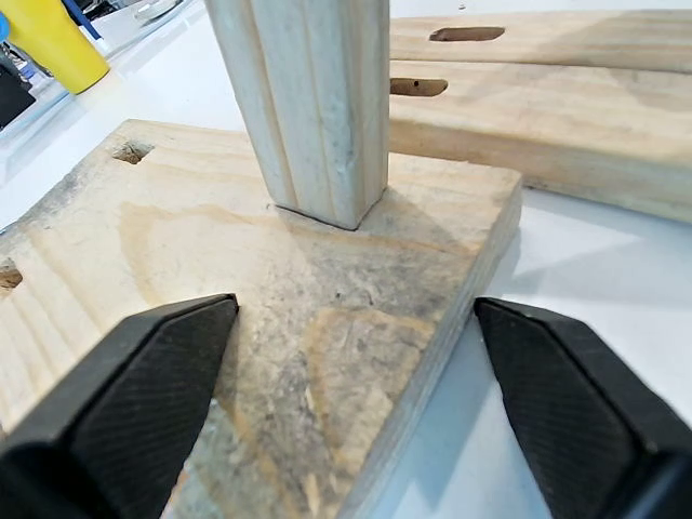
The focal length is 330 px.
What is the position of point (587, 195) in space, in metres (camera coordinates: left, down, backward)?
(-0.081, -0.030, -0.113)

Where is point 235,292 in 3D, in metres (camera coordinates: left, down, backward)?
(0.037, 0.003, -0.102)

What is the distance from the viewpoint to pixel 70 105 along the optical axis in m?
0.407

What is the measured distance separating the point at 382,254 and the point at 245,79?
57 millimetres

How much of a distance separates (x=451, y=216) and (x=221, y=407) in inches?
3.18

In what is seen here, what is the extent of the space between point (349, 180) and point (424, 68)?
8.7 centimetres

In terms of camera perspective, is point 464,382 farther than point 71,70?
No

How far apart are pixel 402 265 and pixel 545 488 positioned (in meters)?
0.057

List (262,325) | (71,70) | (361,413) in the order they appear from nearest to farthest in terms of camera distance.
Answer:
(361,413) → (262,325) → (71,70)

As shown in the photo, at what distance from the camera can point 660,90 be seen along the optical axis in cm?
10.5

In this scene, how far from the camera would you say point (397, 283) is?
3.41 inches

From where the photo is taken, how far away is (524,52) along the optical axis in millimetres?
137

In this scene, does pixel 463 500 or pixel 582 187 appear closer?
pixel 463 500

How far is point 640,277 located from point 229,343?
0.122m

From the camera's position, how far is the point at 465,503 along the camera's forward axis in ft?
0.261

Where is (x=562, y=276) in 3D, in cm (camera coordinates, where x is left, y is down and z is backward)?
(-6.7, -0.2, -10.5)

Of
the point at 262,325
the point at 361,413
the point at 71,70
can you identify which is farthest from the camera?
the point at 71,70

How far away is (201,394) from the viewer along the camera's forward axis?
0.080 metres

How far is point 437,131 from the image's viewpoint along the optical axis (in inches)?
5.12

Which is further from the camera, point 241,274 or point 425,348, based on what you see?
point 241,274

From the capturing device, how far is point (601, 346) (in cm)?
6.1

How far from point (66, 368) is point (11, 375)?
2.4cm

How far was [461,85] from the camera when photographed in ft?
0.445
